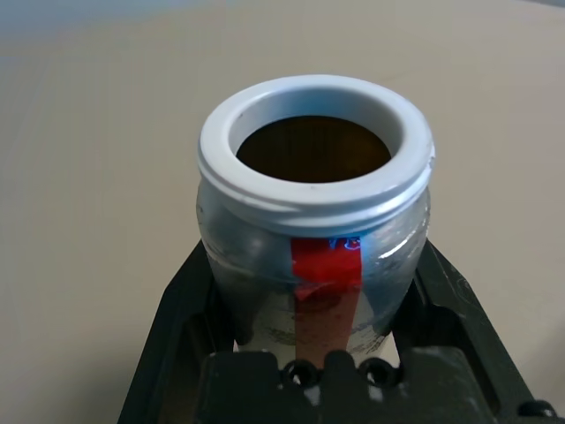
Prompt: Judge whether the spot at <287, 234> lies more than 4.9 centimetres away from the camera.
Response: yes

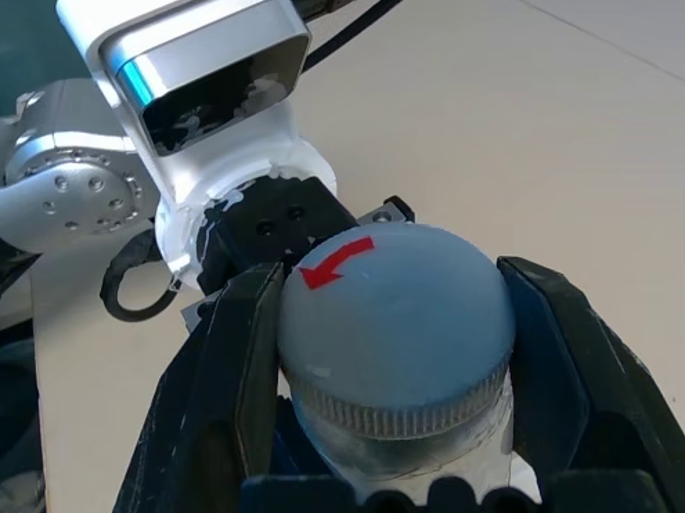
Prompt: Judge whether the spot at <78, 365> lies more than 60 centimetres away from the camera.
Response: no

